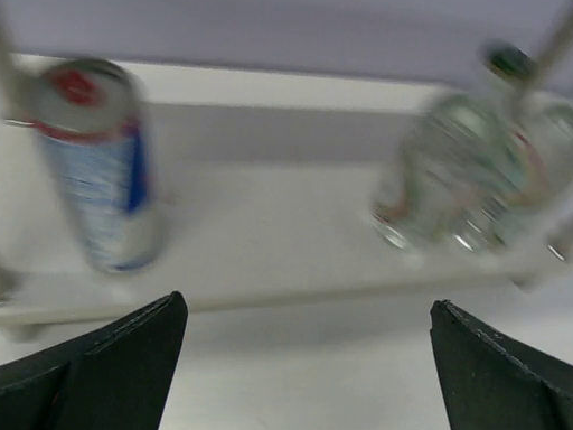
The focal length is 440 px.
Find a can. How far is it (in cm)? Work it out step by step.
Position in the image: (85, 101)
Edges: (52, 174), (147, 156)
Size in pixels = sqrt((147 - 52)^2 + (174 - 156)^2) = 97 px
True size ≈ 4.6 cm
Distance from the camera = focal length * true size / size in pixels = 440 * 4.6 / 97 = 20.9 cm
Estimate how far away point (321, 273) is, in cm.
33.8
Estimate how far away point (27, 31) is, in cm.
45.3
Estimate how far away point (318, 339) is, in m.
0.379
